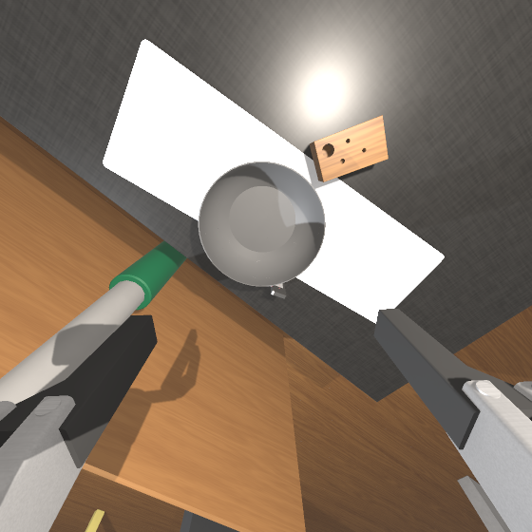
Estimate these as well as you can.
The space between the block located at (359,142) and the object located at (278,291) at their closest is 21.9 cm.
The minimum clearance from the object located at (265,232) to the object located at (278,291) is 2.4 cm.
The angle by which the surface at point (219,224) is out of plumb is 46 degrees.
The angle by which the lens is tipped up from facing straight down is 23 degrees.
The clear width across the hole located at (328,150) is 2.0 cm.
